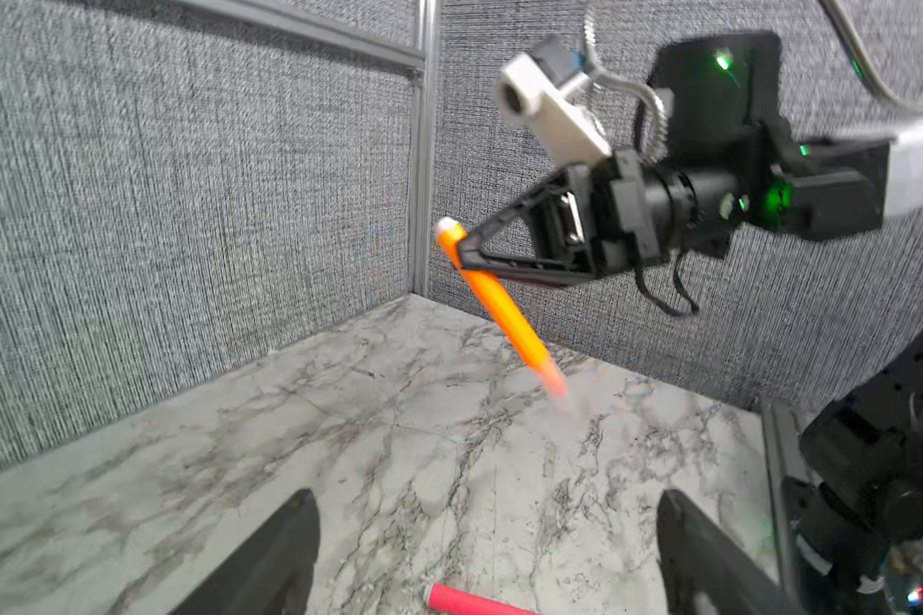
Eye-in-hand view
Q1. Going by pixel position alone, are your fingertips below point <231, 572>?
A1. No.

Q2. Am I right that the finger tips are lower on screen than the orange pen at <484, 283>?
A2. Yes.

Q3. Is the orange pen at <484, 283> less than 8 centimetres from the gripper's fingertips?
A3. No.

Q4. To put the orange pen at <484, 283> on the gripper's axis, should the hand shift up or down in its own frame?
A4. Down.

